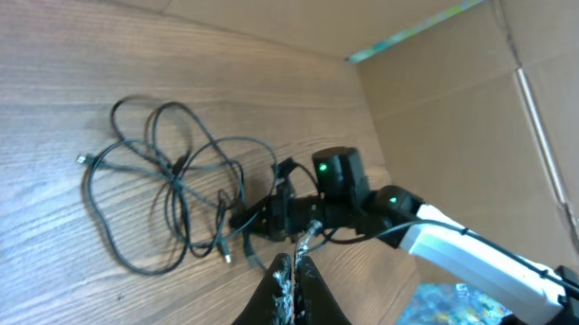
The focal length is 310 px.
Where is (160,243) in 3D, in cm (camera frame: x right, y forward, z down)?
(-17.6, 42.6, 11.2)

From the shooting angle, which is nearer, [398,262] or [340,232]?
[340,232]

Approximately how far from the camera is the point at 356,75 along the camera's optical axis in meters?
1.076

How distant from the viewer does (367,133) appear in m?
1.029

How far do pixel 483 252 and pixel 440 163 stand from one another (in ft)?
2.142

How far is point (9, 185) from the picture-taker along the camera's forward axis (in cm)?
32.5

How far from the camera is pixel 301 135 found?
73.7 centimetres

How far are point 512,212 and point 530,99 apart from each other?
32.8cm

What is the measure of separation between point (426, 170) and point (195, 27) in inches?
32.21

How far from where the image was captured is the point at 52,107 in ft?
1.216

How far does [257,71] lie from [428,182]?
68.3 cm

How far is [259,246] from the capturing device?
554mm

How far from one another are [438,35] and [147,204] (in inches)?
37.75

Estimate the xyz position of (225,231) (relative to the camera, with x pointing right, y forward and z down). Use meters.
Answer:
(-0.105, 0.508, 0.113)

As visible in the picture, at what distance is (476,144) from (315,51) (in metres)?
0.563

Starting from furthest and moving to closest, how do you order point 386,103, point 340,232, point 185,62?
point 386,103 > point 340,232 > point 185,62

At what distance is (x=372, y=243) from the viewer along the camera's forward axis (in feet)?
2.825

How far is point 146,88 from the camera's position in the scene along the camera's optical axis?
0.468 metres

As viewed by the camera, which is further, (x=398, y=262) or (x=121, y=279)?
(x=398, y=262)

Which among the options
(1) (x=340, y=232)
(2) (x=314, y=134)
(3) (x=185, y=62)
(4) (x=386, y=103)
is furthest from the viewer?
(4) (x=386, y=103)

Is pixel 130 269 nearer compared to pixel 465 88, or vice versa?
pixel 130 269

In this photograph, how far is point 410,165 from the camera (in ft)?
3.408

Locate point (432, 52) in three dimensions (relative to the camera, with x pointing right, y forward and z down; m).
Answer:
(0.455, 0.963, -0.351)
